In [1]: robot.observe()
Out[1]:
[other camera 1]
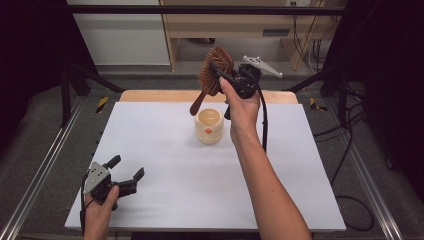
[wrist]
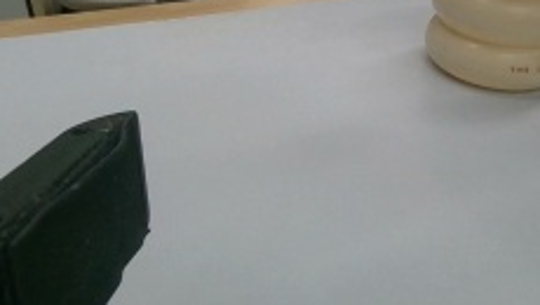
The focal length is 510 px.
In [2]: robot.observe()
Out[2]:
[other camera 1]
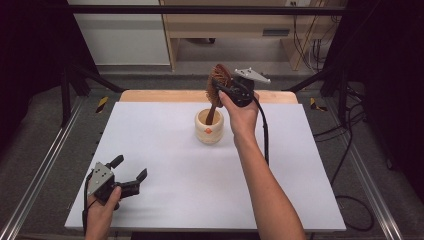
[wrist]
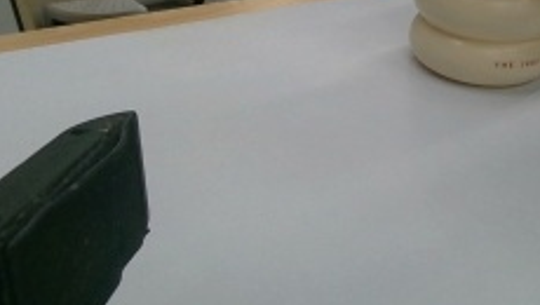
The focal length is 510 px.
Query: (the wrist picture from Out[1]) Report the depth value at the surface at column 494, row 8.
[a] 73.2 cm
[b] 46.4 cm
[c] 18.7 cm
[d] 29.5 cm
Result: d
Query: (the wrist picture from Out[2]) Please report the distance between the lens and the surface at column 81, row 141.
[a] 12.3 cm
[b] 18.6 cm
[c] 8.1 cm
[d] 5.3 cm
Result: c
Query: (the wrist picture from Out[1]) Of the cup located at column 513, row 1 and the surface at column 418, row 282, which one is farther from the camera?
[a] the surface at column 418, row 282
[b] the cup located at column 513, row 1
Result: b
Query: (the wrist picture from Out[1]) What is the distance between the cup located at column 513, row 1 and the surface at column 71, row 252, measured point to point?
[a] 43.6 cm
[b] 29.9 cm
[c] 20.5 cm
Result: b
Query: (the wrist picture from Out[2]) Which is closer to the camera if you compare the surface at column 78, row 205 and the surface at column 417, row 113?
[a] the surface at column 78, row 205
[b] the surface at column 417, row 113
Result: a
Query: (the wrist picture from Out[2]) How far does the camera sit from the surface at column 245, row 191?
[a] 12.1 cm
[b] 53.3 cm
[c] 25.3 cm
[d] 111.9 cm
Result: c
